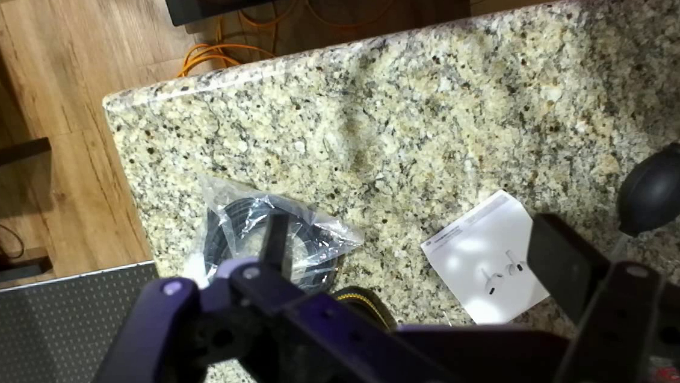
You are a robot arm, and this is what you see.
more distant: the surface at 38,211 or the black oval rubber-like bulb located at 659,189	surface at 38,211
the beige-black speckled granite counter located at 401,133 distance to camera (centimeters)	42.9
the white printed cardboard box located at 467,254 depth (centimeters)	41.6
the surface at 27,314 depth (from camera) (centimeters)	144.3
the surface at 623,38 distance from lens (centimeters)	41.2
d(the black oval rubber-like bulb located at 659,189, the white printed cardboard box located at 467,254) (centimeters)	18.0
